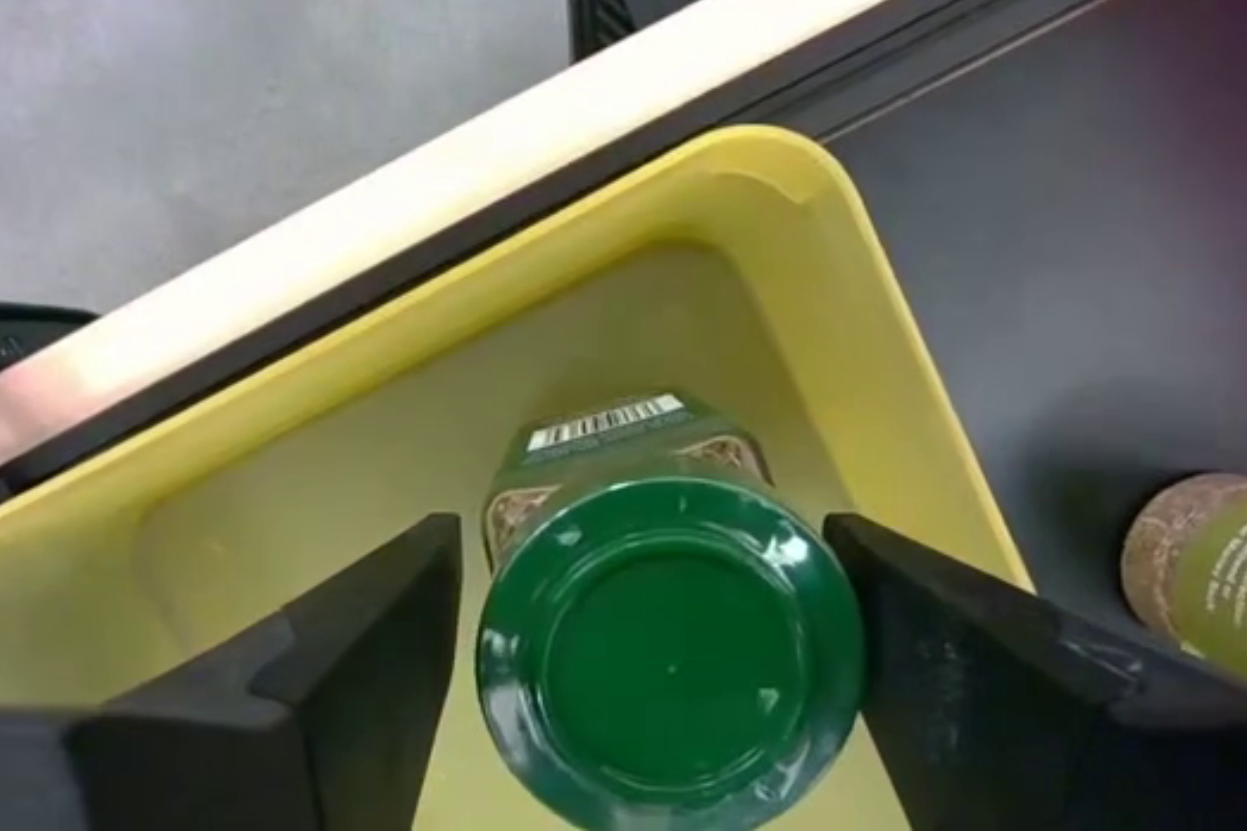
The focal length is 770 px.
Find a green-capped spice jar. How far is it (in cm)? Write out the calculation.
Pixel: (672, 639)
Edges: (486, 609), (855, 609)
Size in the image = 855 - 486 = 369 px
Actual size ≈ 4.0 cm
Distance from the camera = focal length × actual size / size in the image = 770 × 4.0 / 369 = 8.3 cm
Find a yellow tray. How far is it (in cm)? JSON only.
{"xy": [703, 284], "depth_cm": 17.9}
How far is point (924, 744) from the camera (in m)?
0.081
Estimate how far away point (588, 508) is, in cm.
8.3
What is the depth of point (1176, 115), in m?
0.176
